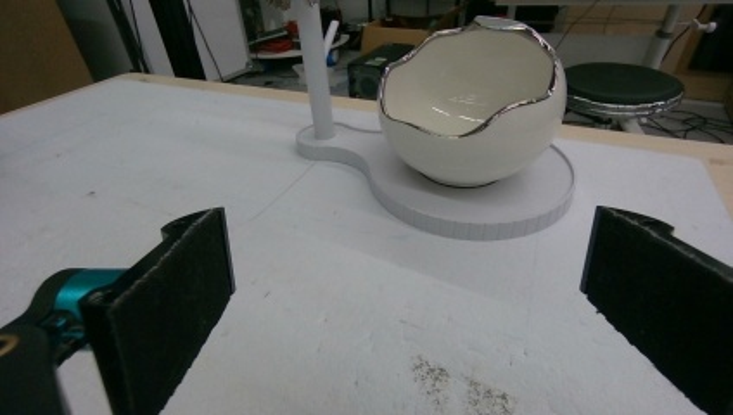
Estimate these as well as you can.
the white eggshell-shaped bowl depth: 31 cm
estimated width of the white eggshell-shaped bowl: 12 cm
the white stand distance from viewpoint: 27 cm
